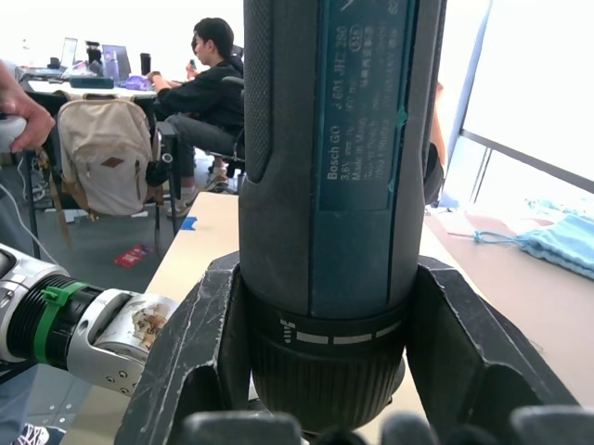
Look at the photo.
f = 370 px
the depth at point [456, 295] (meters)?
0.068 meters
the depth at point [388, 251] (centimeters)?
6.7 centimeters
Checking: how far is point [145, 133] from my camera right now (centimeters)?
122.7 centimeters
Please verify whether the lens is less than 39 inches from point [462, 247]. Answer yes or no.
yes
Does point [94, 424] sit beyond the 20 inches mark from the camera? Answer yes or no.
no
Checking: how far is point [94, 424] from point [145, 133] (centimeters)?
113.4 centimeters
